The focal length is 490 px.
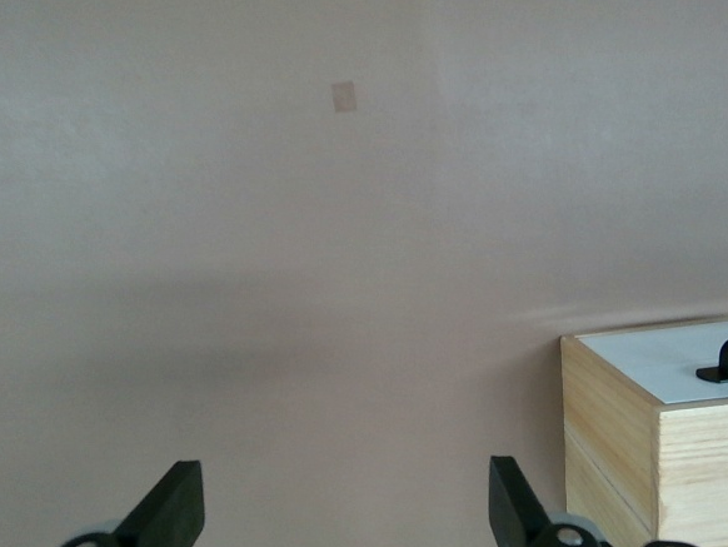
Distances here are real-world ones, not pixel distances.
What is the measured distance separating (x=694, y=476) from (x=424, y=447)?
0.986 ft

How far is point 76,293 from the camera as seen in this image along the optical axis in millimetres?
567

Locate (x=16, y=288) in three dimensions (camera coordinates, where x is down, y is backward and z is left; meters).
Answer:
(0.018, -0.567, 0.400)

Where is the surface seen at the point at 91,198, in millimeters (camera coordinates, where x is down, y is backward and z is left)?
(-84, -549, 303)

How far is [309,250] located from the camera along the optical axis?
0.559m

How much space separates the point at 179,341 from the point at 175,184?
0.594 ft

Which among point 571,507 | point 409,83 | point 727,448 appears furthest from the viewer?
point 571,507

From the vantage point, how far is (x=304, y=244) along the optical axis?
55.7 centimetres

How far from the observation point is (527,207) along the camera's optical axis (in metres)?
0.547

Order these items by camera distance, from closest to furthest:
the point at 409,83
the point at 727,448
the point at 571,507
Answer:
1. the point at 727,448
2. the point at 409,83
3. the point at 571,507

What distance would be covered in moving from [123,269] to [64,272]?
0.068 metres

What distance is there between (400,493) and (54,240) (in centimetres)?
51.2

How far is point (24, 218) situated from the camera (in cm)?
55.4

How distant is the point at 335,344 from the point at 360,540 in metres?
0.265

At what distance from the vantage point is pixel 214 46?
1.709ft

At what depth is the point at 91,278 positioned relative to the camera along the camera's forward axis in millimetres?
564

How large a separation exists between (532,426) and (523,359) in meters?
0.090

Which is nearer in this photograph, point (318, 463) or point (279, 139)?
point (279, 139)

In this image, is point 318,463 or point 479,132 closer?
point 479,132

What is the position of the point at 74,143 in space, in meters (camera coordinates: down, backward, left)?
(-0.142, -0.540, 0.317)

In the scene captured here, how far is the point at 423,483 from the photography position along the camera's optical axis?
60.8 cm

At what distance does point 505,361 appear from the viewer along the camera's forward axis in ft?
1.911

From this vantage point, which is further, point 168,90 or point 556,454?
point 556,454
